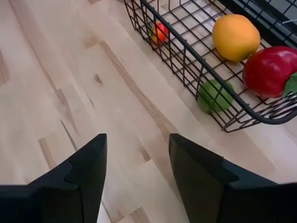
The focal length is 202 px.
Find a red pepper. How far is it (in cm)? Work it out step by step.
Pixel: (273, 68)
Opposite edges: (261, 50), (284, 88)
Size in the image = sqrt((284 - 261)**2 + (88 - 50)**2) = 44 px
Physical size ~ 5.7 cm
Distance = focal length * physical size / size in the image = 202 * 5.7 / 44 = 26.2 cm
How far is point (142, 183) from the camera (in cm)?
26.7
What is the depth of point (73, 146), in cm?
29.5
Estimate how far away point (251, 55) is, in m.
0.282
